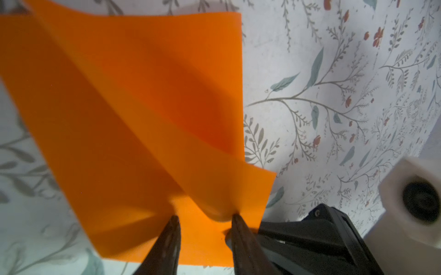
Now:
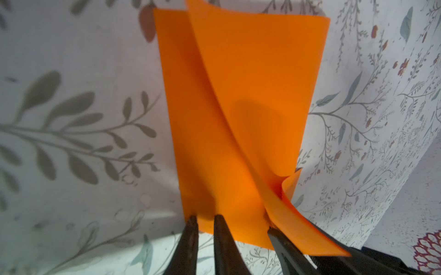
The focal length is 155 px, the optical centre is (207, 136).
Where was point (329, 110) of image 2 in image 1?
[291, 94]
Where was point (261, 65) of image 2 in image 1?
[181, 55]
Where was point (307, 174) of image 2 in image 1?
[282, 164]
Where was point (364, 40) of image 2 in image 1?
[316, 14]
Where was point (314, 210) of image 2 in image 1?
[302, 202]
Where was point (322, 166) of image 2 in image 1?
[299, 154]
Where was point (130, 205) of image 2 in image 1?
[58, 220]
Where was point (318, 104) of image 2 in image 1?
[273, 89]
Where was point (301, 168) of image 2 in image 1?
[272, 159]
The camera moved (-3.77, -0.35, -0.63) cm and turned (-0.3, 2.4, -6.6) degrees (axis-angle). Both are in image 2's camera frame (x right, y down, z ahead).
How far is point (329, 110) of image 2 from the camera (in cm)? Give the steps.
In image 1: (291, 94)
Lens distortion: small
Corrected for the turn = (291, 94) rotated by (0.3, -2.4, 6.6) degrees = (287, 103)
Disparity in x = 287 - 329 = -42 px
Pixels from centre = 287 - 207 = 80 px
Depth = (focal length * move right - pixels from centre * move ahead) / disparity = (155 * (-3.77) - 80 * (-0.63)) / (-42) = (-584.35 - (-50.4)) / (-42) = -533.95 / (-42) = 12.7 cm
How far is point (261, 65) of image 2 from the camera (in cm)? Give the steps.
In image 1: (181, 55)
Lens distortion: small, but non-square pixels can throw off triangulation
Depth ≈ 7.7 cm
